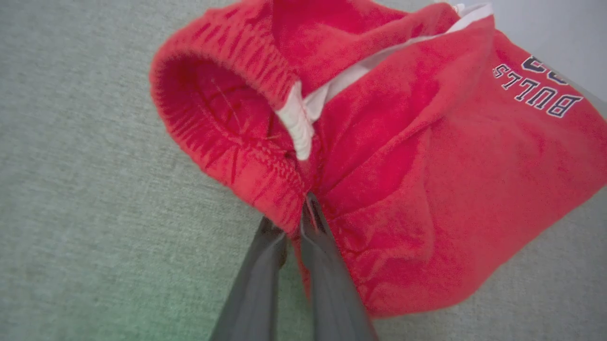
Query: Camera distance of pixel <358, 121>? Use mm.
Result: 104
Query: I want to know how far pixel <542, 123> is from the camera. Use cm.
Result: 15.4
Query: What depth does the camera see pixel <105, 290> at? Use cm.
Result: 8.0
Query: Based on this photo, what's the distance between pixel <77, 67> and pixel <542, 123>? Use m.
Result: 0.275
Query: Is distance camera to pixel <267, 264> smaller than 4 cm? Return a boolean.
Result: False
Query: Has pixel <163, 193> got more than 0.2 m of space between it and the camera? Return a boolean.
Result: False
